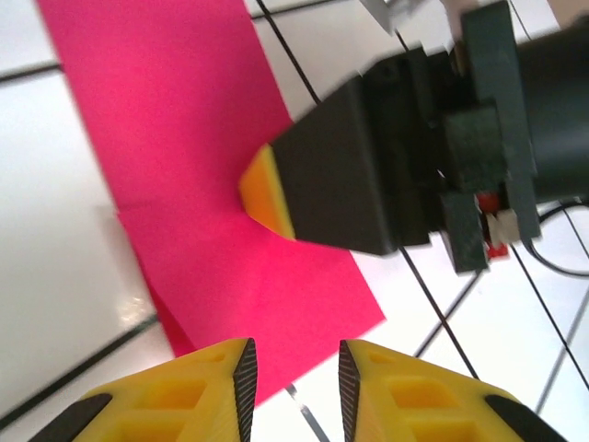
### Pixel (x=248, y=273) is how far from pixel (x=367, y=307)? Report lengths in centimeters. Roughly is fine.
Estimated: 7 centimeters.

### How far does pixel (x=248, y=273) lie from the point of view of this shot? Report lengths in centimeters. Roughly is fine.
Approximately 16 centimeters.

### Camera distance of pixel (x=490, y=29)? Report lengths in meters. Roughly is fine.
0.08 meters.

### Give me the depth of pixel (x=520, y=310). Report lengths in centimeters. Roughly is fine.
Looks like 26 centimeters.

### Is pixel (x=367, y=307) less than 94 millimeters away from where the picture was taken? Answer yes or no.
no

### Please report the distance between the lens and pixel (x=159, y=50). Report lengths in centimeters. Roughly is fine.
About 16 centimeters.

